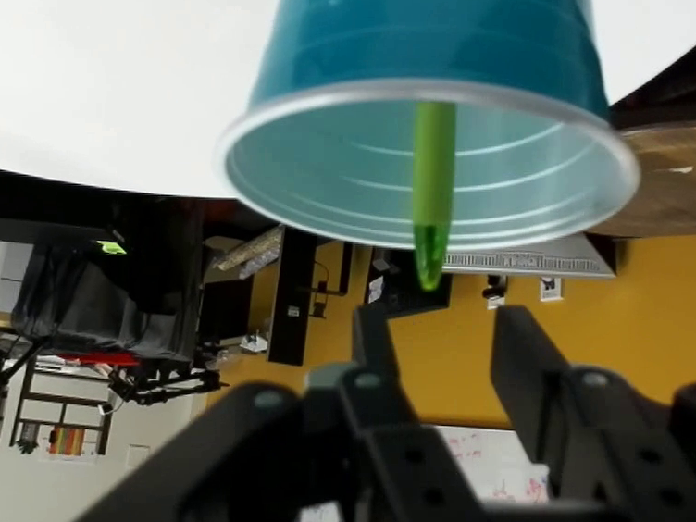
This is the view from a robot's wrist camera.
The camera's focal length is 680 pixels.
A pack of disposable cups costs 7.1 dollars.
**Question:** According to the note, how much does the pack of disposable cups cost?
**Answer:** The pack costs 7.1 dollars.

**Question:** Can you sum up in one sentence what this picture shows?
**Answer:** An upside-down view of a cluttered room, with a blue cup holding a green pen on a white surface and dark gripper fingers in front of it.

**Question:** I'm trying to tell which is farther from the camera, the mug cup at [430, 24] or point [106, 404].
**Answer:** point [106, 404]

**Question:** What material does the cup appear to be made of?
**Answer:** Thin plastic

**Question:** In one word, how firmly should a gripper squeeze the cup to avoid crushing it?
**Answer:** Gently

